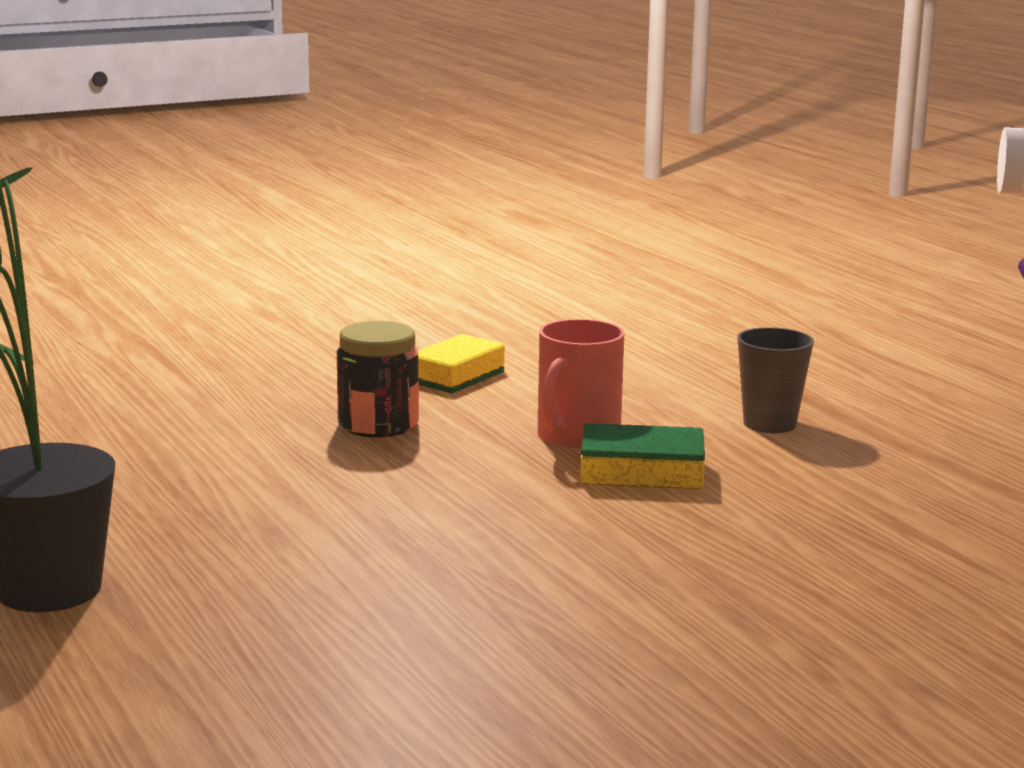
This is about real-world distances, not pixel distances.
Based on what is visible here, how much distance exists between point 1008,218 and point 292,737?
5.574 feet

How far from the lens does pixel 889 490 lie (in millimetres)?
1563

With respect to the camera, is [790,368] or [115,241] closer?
[790,368]

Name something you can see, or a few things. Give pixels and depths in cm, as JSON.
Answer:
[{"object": "sponge", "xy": [642, 456], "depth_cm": 155.2}, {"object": "mug", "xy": [578, 378], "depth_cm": 162.7}]

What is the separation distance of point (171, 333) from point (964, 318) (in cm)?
91.6

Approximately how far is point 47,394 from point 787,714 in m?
0.90

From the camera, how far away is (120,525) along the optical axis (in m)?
1.47

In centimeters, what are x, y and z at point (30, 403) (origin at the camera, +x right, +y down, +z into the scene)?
(-35.4, 1.4, 129.5)

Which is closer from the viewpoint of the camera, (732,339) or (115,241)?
(732,339)

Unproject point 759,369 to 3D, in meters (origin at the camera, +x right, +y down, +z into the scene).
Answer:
(0.235, -0.014, 1.670)

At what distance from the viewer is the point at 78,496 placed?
1.28 m

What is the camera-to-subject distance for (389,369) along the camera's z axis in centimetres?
164.3

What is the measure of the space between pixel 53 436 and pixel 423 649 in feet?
1.83

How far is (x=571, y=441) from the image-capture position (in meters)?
1.65

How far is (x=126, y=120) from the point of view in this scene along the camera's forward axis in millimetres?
3150

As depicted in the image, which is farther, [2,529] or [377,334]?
[377,334]

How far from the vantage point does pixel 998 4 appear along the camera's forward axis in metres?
4.96

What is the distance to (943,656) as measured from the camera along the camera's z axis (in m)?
1.27
